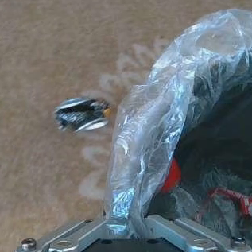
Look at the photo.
the spot at <48, 55> to the small scrap located at <82, 114> straight line (centimeters)	15
the spot at <5, 35> to the bag located at <169, 103> straight line (centimeters)	44
the spot at <219, 71> to the spot at <94, 152> straight line (centimeters)	31
the spot at <99, 191> to the spot at <33, 213> straight line (centimeters)	10
farther target (the small scrap located at <82, 114>, the bag located at <169, 103>)	small scrap
the spot at <33, 213> z distance from camera (centimeters)	42
nearer of the spot at <131, 145> and the spot at <94, 152>	spot at <131, 145>
depth of the spot at <219, 71> (centimeters)	18
